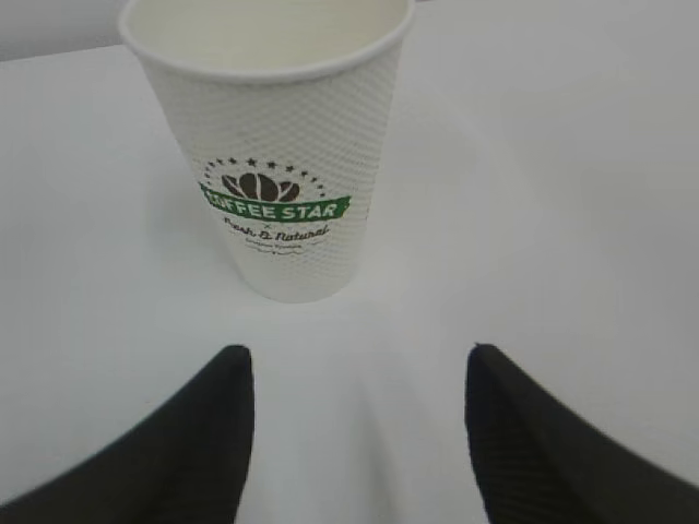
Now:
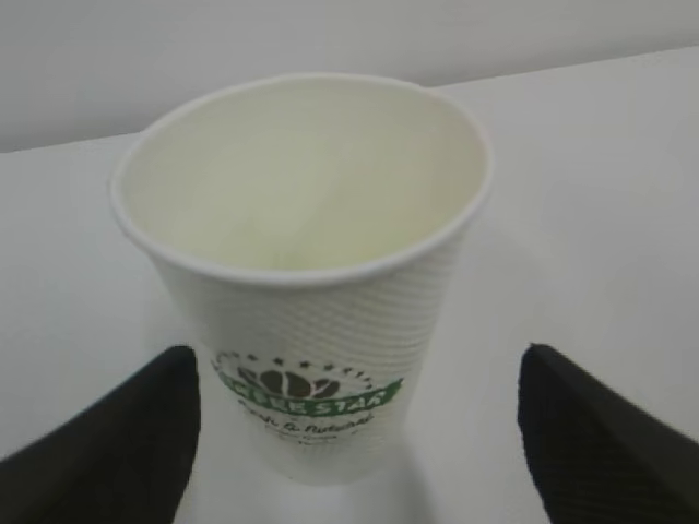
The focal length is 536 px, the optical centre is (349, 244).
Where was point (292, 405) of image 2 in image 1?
[264, 210]
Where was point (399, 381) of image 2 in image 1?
[347, 198]
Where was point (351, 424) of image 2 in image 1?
[311, 233]
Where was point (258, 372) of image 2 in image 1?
[237, 177]
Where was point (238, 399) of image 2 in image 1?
[224, 216]
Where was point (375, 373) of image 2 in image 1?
[326, 182]
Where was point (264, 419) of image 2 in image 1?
[245, 232]
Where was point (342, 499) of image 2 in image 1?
[308, 311]
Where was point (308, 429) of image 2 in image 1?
[278, 237]
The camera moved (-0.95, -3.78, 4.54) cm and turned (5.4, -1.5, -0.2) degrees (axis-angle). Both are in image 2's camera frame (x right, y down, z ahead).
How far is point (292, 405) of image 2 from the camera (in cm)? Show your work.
Same point in image 1: (264, 210)
Lens distortion: small
Without the rotation = (264, 210) rotated by (-5.4, 1.5, 0.2) degrees = (278, 260)
Shift in y = 260 - 405 = -145 px
Pixels from centre = 260 - 244 = 16 px
Depth = (focal length * move down - pixels from centre * move ahead) / shift = (536 * (-3.78) - 16 * 4.54) / (-145) = (-2026.08 - 72.64) / (-145) = -2098.72 / (-145) = 14.5 cm
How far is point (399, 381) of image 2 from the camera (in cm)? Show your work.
Same point in image 1: (347, 198)
Lens distortion: small
Without the rotation = (347, 198) rotated by (-5.4, 1.5, 0.2) degrees = (361, 249)
Shift in y = 249 - 381 = -132 px
Pixels from centre = 249 - 244 = 5 px
Depth = (focal length * move down - pixels from centre * move ahead) / shift = (536 * (-3.78) - 5 * 4.54) / (-132) = (-2026.08 - 22.7) / (-132) = -2048.78 / (-132) = 15.5 cm
